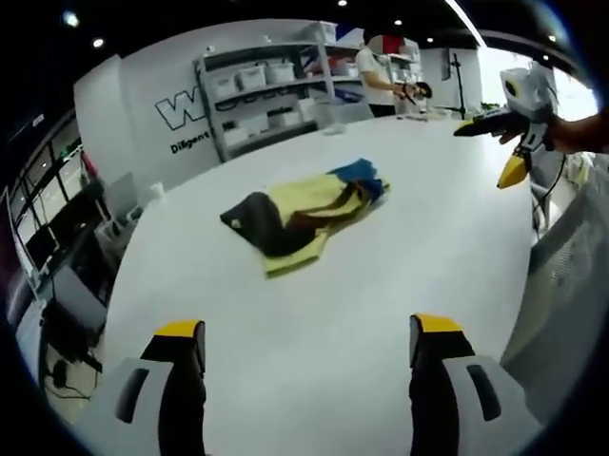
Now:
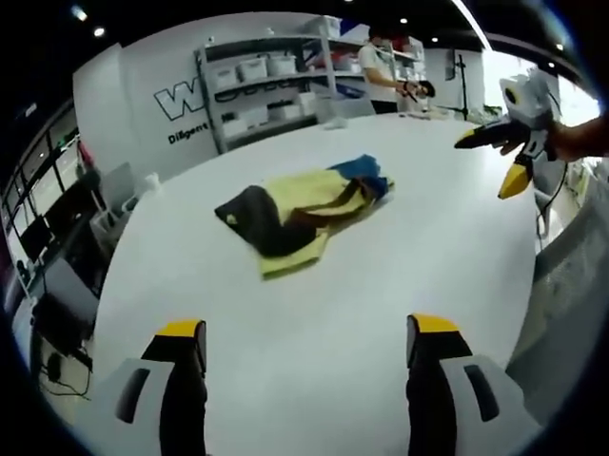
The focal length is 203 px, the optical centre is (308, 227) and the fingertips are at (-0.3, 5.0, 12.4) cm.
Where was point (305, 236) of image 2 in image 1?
[305, 236]
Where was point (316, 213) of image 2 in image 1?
[316, 215]
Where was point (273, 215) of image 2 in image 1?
[275, 218]
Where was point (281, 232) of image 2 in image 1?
[282, 234]
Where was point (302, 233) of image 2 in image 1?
[302, 234]
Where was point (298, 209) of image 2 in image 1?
[298, 212]
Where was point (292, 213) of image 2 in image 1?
[293, 216]
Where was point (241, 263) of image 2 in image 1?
[244, 265]
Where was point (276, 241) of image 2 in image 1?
[277, 242]
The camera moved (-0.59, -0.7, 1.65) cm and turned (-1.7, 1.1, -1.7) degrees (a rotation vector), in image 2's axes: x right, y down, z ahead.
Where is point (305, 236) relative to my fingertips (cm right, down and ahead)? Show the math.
In image 1: (305, 236)
Lens distortion: small
Without the rotation = (305, 236) rotated by (1.7, -1.1, 1.7) degrees = (301, 230)
Disparity in y = 230 - 236 = -6 px, too small to triangulate
Depth by eye: about 27.2 cm
Right of the camera = (x - centre x) * depth / focal length = (305 - 308) * 27.2 / 203 = -0.4 cm
Down from the camera = (y - centre y) * depth / focal length = (236 - 227) * 27.2 / 203 = 1.2 cm
Offset = (right, down, depth) - fingertips = (-0.4, 1.2, 27.2) - (-0.3, 5.0, 12.4) = (-0.1, -3.8, 14.8) cm
Between the fingers? no
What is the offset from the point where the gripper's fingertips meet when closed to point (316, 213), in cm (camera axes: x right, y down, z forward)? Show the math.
In image 1: (316, 215)
Lens distortion: small
Without the rotation = (316, 215) rotated by (1.7, -1.1, 1.7) degrees = (313, 209)
Disparity in y = 209 - 213 = -4 px, too small to triangulate
Depth by eye: about 28.0 cm
Right of the camera = (x - centre x) * depth / focal length = (316 - 308) * 28.0 / 203 = 1.1 cm
Down from the camera = (y - centre y) * depth / focal length = (213 - 227) * 28.0 / 203 = -1.9 cm
Offset = (right, down, depth) - fingertips = (1.1, -1.9, 28.0) - (-0.3, 5.0, 12.4) = (1.4, -6.9, 15.6) cm
Between the fingers? no
